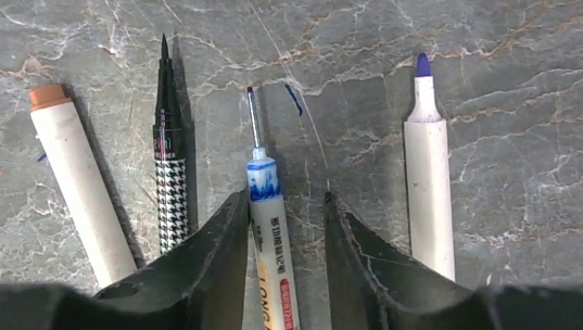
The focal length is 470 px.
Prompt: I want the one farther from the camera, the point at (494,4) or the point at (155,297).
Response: the point at (494,4)

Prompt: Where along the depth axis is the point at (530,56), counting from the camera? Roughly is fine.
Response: about 142 mm

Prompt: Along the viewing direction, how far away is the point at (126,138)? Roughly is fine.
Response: about 153 mm

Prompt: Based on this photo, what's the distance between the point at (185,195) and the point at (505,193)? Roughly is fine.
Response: about 103 mm

